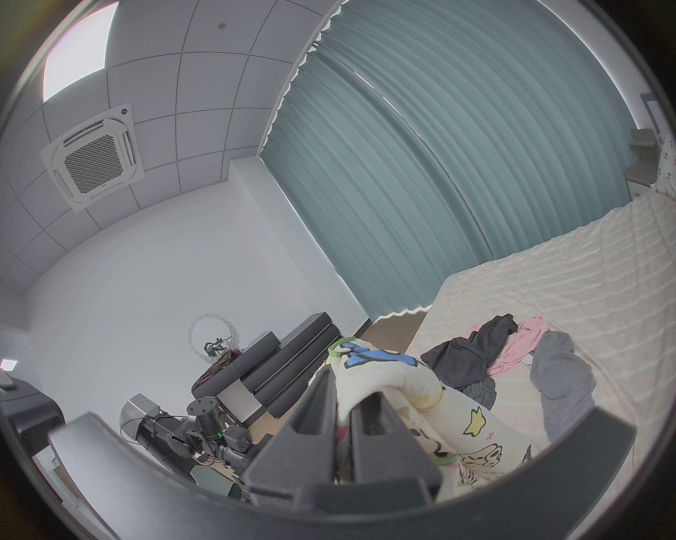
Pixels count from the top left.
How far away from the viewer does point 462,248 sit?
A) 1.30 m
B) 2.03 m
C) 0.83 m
A

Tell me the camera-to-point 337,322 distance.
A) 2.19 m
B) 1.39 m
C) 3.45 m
A

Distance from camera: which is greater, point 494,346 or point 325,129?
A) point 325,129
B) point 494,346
A

